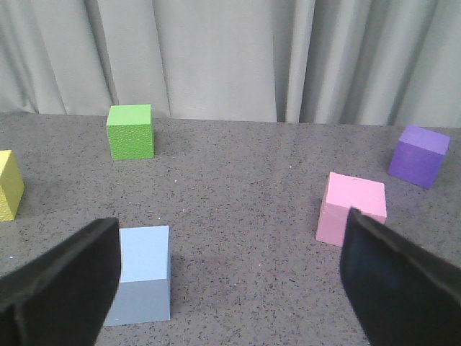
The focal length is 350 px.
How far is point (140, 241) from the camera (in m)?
0.325
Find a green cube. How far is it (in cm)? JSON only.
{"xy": [130, 131], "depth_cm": 50.7}
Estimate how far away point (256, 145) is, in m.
0.582
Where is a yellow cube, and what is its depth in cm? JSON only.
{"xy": [11, 185], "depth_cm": 42.7}
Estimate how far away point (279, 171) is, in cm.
52.6
